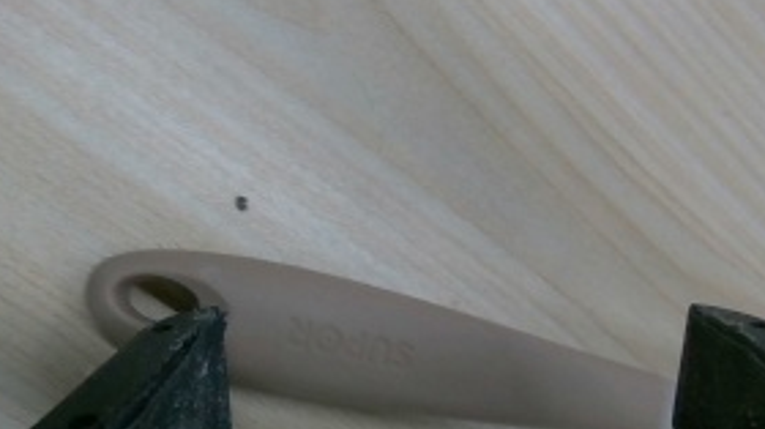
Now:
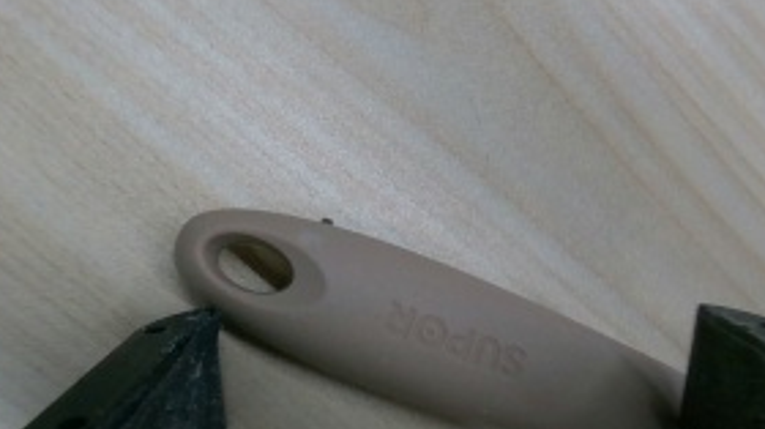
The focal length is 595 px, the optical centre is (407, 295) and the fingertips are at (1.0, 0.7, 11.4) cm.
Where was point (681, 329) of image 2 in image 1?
[560, 277]
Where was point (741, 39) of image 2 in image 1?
[592, 24]
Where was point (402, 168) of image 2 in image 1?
[305, 148]
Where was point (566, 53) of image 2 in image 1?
[443, 40]
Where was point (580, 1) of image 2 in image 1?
out of view
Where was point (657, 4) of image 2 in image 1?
out of view
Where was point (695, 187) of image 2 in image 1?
[562, 152]
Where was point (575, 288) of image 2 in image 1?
[466, 245]
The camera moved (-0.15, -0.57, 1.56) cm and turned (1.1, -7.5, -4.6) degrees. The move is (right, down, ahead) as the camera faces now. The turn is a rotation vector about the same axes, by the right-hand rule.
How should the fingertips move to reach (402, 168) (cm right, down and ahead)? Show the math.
Match in image 1: (305, 148)
Lens distortion: small
With the camera's turn undone = (305, 148) rotated by (-1.1, 7.5, 4.6) degrees = (395, 157)
Shift in y = 157 - 168 = -11 px
Pixels from centre = 157 - 295 = -138 px
Depth = (focal length * move down - pixels from centre * move ahead) / shift = (595 * (-0.57) - (-138) * 1.56) / (-11) = (-339.15 - (-215.28)) / (-11) = -123.87 / (-11) = 11.3 cm
Right of the camera = (x - centre x) * depth / focal length = (402 - 407) * 11.3 / 595 = -0.1 cm
Down from the camera = (y - centre y) * depth / focal length = (168 - 295) * 11.3 / 595 = -2.4 cm
Offset = (right, down, depth) - fingertips = (-0.1, -2.4, 11.3) - (1.0, 0.7, 11.4) = (-1.1, -3.1, -0.1) cm
Between the fingers? no
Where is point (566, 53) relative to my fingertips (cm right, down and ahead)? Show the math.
Match in image 1: (443, 40)
Lens distortion: small
With the camera's turn undone = (443, 40) rotated by (-1.1, 7.5, 4.6) degrees = (542, 56)
Shift in x = 542 - 566 = -24 px
Pixels from centre = 542 - 407 = 135 px
Depth = (focal length * move right - pixels from centre * move ahead) / shift = (595 * (-0.15) - 135 * 1.56) / (-24) = (-89.25 - 210.6) / (-24) = -299.85 / (-24) = 12.5 cm
Right of the camera = (x - centre x) * depth / focal length = (566 - 407) * 12.5 / 595 = 3.3 cm
Down from the camera = (y - centre y) * depth / focal length = (53 - 295) * 12.5 / 595 = -5.1 cm
Offset = (right, down, depth) - fingertips = (3.3, -5.1, 12.5) - (1.0, 0.7, 11.4) = (2.3, -5.8, 1.1) cm
Between the fingers? no
